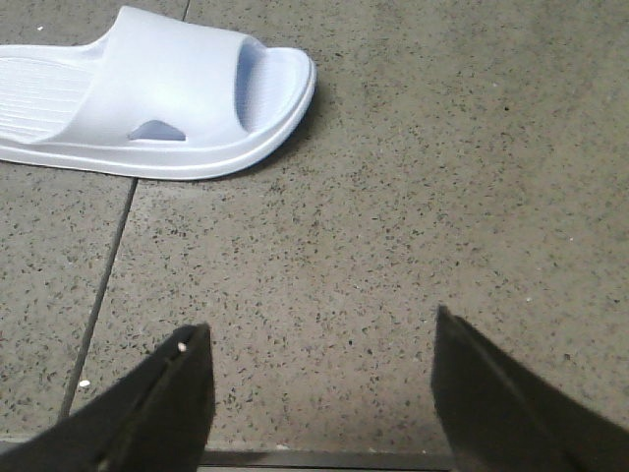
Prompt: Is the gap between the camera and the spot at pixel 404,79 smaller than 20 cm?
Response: No.

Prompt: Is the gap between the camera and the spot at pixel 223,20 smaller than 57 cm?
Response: Yes.

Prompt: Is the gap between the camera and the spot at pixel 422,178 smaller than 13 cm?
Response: No.

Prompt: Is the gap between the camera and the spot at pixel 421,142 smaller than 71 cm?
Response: Yes.

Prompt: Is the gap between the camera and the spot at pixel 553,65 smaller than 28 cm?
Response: No.

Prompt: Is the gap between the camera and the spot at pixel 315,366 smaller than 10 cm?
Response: No.

